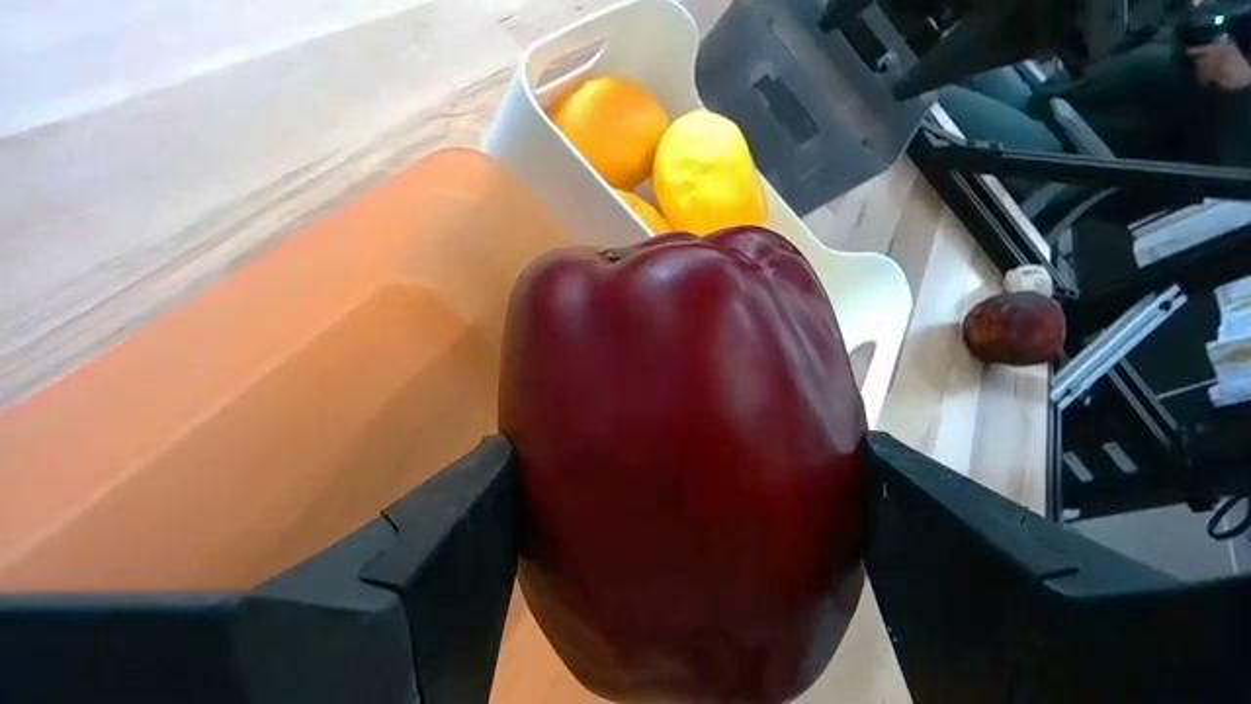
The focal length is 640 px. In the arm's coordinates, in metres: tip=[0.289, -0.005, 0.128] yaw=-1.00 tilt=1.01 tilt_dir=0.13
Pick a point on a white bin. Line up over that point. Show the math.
White bin: at (636, 40)
Where the gripper would land: (688, 467)
Error right in the picture ≈ 0.036 m (measured parallel to the ground, though from here the point appears left of the landing spot)
Error up in the picture ≈ 0.238 m
Picture right, in the arm's axes = (cos(yaw), sin(yaw)) = (cos(-1.00), sin(-1.00)) = (0.540, -0.841)
Picture up, in the arm's axes = (-sin(yaw), cos(yaw)) = (0.841, 0.540)
Move = error right · picture right + error up · picture up = 0.036 · (0.540, -0.841) + 0.238 · (0.841, 0.540) = (0.220, 0.098) m
New position = tip + move = (0.289, -0.005) + (0.220, 0.098) = (0.509, 0.093) m
Length of the move = √(0.220² + 0.098²) = 0.241 m
Lined up before the move (within 0.02 m)? 0.241 ≥ 0.02, so no
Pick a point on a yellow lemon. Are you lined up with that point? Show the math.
Yellow lemon: at (706, 178)
Where the gripper would land: (688, 467)
Error right in the picture ≈ 0.068 m
Error up in the picture ≈ 0.161 m
Picture right, in the arm's axes = (cos(yaw), sin(yaw)) = (cos(-1.00), sin(-1.00)) = (0.540, -0.841)
Picture up, in the arm's axes = (-sin(yaw), cos(yaw)) = (0.841, 0.540)
Move = error right · picture right + error up · picture up = 0.068 · (0.540, -0.841) + 0.161 · (0.841, 0.540) = (0.172, 0.030) m
New position = tip + move = (0.289, -0.005) + (0.172, 0.030) = (0.461, 0.025) m
Length of the move = √(0.172² + 0.030²) = 0.175 m
Lined up (within 0.02 m)? 0.175 ≥ 0.02, so no
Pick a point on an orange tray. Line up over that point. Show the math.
Orange tray: at (237, 437)
Where the gripper would land: (688, 467)
Error right in the picture ≈ -0.066 m
Error up in the picture ≈ 0.039 m
Picture right, in the arm's axes = (cos(yaw), sin(yaw)) = (cos(-1.00), sin(-1.00)) = (0.540, -0.841)
Picture up, in the arm's axes = (-sin(yaw), cos(yaw)) = (0.841, 0.540)
Move = error right · picture right + error up · picture up = -0.066 · (0.540, -0.841) + 0.039 · (0.841, 0.540) = (-0.003, 0.077) m
New position = tip + move = (0.289, -0.005) + (-0.003, 0.077) = (0.286, 0.072) m
Length of the move = √((-0.003)² + 0.077²) = 0.077 m
Lined up before the move (within 0.02 m)? 0.077 ≥ 0.02, so no
